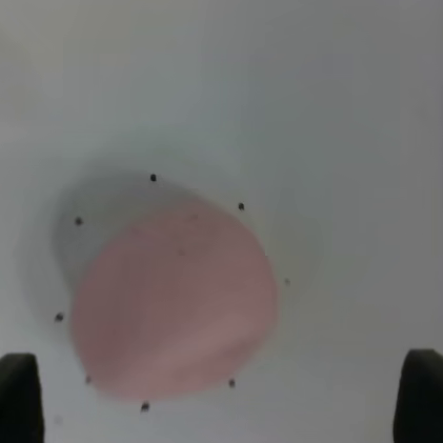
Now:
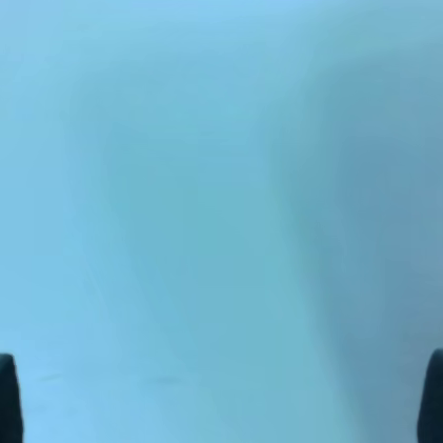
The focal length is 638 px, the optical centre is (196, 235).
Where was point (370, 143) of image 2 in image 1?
out of view
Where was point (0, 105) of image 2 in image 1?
out of view
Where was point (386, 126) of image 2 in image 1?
out of view
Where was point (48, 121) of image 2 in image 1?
out of view
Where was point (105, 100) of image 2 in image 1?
out of view
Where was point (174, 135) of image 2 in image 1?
out of view
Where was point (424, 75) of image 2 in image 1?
out of view
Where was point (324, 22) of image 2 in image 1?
out of view
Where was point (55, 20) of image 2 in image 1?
out of view
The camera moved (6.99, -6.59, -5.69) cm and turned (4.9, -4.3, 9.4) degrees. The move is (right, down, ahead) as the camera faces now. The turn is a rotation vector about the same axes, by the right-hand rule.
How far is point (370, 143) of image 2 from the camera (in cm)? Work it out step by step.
Same point in image 1: out of view, so can't triangulate
Estimated depth: about 32.1 cm
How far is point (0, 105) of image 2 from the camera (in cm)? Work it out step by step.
Same point in image 1: out of view, so can't triangulate
Estimated depth: about 32.0 cm
